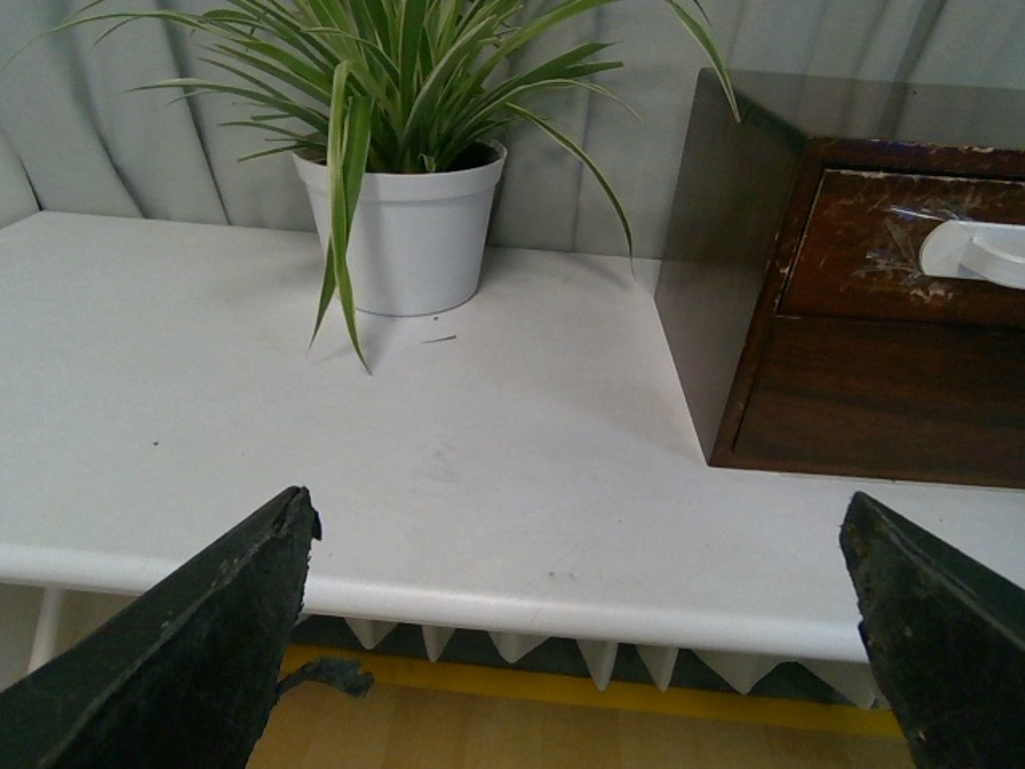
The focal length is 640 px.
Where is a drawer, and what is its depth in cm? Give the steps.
Position in the image: (870, 223)
Edge pixels: (901, 319), (909, 175)
Size in the image = √((909 − 901)² + (319 − 175)²) = 144 px
Real size ≈ 7.8 cm
Distance = focal length × real size ÷ size in the image = 640 × 7.8 ÷ 144 = 34.7 cm
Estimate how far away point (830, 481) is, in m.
0.41
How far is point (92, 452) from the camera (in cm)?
39.7
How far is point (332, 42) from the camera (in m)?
0.46
